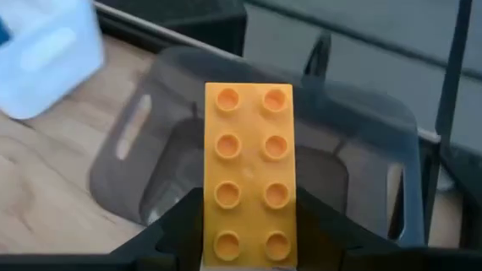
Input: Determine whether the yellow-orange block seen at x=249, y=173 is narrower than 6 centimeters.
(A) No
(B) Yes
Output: B
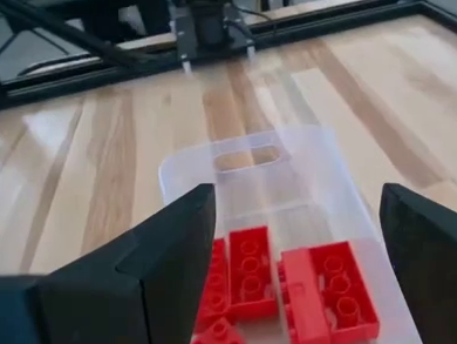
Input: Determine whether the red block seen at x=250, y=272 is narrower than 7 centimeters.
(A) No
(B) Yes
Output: B
